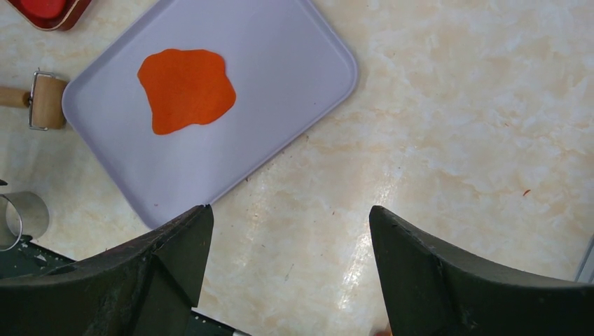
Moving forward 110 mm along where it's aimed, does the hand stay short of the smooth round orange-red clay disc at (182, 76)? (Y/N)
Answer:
Y
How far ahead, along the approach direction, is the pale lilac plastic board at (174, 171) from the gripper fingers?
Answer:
Approximately 15.3 cm
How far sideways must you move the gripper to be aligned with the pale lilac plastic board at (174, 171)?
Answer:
Left 14.3 cm
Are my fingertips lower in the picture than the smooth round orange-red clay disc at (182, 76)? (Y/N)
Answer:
Y
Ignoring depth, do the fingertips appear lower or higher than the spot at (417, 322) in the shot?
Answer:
Higher
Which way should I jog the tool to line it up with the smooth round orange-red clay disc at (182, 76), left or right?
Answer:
Left
